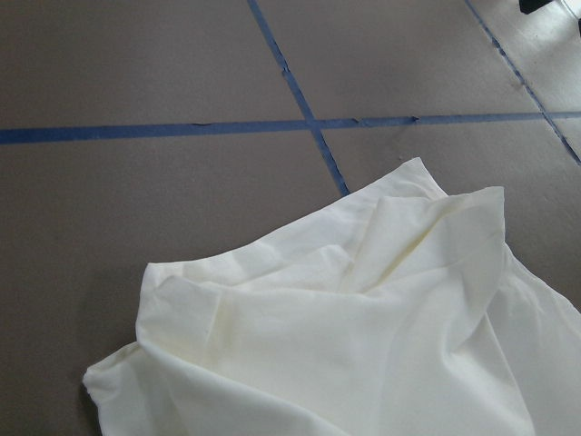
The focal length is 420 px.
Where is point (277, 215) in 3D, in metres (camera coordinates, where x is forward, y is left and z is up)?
(0.289, 0.009, 0.003)

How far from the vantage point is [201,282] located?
225mm

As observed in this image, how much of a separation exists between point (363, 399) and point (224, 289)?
101mm

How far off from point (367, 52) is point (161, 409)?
0.385 meters

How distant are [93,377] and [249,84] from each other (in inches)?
9.36

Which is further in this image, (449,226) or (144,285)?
(449,226)

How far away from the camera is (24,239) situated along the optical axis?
21.2cm

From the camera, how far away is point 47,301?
20.4cm

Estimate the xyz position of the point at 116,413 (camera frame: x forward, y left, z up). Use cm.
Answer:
(19.3, 8.0, -8.8)

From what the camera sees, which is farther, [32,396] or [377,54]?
[377,54]

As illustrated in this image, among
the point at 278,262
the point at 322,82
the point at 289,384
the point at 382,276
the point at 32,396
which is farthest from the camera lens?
the point at 322,82

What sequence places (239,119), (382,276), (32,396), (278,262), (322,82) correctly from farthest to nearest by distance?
(322,82) > (239,119) > (382,276) > (278,262) > (32,396)

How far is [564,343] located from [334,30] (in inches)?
14.11

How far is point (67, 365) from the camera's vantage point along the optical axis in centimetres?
19.5

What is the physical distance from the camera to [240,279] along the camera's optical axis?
245mm

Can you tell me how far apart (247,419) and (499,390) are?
186mm

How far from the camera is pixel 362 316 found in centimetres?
25.8

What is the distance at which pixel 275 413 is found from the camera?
0.678ft

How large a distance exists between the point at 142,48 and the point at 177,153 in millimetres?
92

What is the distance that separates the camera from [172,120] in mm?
287

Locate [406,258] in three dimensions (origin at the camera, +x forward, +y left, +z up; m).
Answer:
(0.298, -0.081, -0.027)

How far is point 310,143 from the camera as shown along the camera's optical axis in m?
0.337

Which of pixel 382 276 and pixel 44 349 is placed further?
pixel 382 276
